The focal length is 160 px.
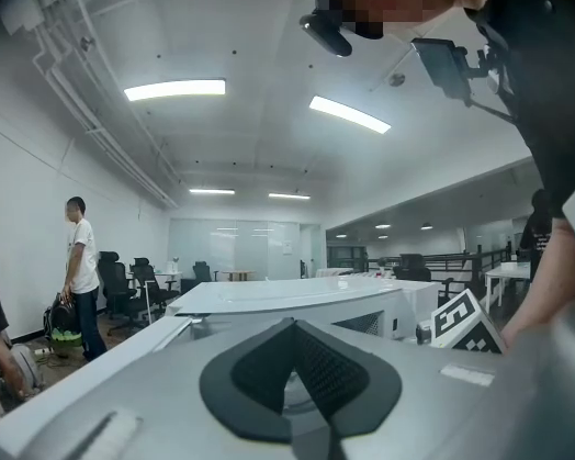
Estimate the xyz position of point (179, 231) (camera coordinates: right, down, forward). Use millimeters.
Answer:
(-3675, 3, 5093)

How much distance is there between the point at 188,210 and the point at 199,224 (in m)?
0.662

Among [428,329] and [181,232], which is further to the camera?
[181,232]

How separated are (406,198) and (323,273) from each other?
275.7cm

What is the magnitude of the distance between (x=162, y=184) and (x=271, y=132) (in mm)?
3656

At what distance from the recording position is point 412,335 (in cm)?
24.4

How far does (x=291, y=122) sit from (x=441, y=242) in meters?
8.271

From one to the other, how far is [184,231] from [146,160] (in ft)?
8.343

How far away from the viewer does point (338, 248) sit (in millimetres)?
6331

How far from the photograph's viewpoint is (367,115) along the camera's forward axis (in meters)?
1.843

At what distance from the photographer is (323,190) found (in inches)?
247.67

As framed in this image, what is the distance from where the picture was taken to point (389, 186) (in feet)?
11.411

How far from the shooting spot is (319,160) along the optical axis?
15.411 feet

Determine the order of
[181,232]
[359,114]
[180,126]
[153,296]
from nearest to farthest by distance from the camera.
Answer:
[359,114], [153,296], [180,126], [181,232]

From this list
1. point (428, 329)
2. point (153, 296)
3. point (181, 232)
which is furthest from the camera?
point (181, 232)

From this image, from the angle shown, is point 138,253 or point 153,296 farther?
point 138,253

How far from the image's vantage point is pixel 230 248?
5.420m

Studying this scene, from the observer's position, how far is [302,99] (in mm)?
2605

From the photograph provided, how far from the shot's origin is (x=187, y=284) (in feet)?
14.576

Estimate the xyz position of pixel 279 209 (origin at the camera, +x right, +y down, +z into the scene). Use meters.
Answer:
(-0.306, -0.775, 6.088)

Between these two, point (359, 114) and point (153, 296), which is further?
point (153, 296)

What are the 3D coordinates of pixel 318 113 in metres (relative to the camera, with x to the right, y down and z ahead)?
(0.609, -2.345, 2.936)

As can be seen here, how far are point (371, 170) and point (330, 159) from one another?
48.62 inches
